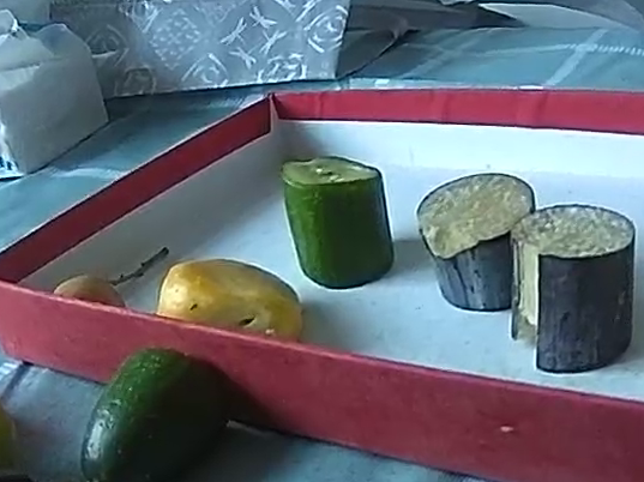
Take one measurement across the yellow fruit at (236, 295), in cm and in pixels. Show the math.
Actual span ≈ 4.3 cm
Opposite edges: (161, 282), (300, 306)
Span in pixels = √((300 - 161)² + (306 - 282)²) = 141 px
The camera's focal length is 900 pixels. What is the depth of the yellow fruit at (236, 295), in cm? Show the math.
Distance from the camera = focal length · actual span / span in pixels = 900 · 4.3 / 141 = 27.4 cm
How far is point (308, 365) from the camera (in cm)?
21.3
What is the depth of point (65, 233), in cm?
32.5
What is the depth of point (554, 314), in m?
0.233
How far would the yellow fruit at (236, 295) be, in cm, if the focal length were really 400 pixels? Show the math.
Distance from the camera = focal length · actual span / span in pixels = 400 · 4.3 / 141 = 12.2 cm
